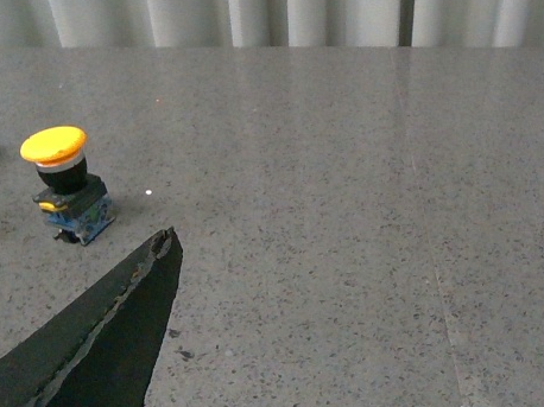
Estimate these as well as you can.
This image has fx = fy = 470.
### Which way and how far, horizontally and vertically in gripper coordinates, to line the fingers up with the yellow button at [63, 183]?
Left by 17.6 cm and down by 11.2 cm

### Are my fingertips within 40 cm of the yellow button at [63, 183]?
Yes

